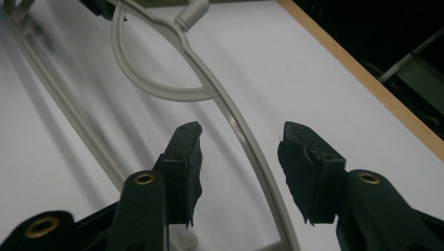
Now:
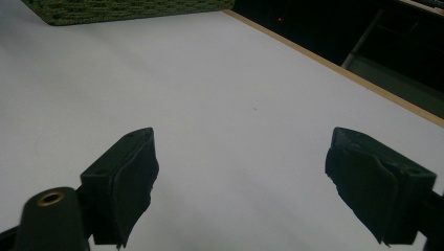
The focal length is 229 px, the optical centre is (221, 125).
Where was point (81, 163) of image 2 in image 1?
[118, 174]
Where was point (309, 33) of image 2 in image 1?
[370, 20]
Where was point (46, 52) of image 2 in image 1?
[100, 43]
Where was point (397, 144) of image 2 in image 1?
[412, 202]
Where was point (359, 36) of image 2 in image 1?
[429, 35]
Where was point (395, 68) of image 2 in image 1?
out of view
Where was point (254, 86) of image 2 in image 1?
[287, 108]
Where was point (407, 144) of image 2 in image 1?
[424, 204]
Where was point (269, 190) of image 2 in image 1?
[271, 230]
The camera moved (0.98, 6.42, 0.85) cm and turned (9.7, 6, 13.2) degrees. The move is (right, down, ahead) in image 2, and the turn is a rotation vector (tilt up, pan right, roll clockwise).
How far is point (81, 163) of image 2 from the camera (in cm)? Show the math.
Same point in image 1: (118, 174)
Lens distortion: small
Corrected for the turn = (118, 174) rotated by (-9.7, -6, -13.2) degrees = (101, 249)
Parallax in y = 249 - 163 = 86 px
Pixels from centre = 249 - 125 = 124 px
Depth = (focal length · move down - pixels from centre · move ahead) / parallax = (229 · 6.42 - 124 · 0.85) / 86 = (1470.18 - 105.4) / 86 = 1364.78 / 86 = 15.9 cm
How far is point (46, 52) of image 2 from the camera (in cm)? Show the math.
Same point in image 1: (100, 43)
Lens distortion: small
Corrected for the turn = (100, 43) rotated by (-9.7, -6, -13.2) degrees = (61, 113)
Parallax in y = 113 - 52 = 61 px
Pixels from centre = 113 - 125 = -12 px
Depth = (focal length · move down - pixels from centre · move ahead) / parallax = (229 · 6.42 - (-12) · 0.85) / 61 = (1470.18 - (-10.2)) / 61 = 1480.38 / 61 = 24.3 cm
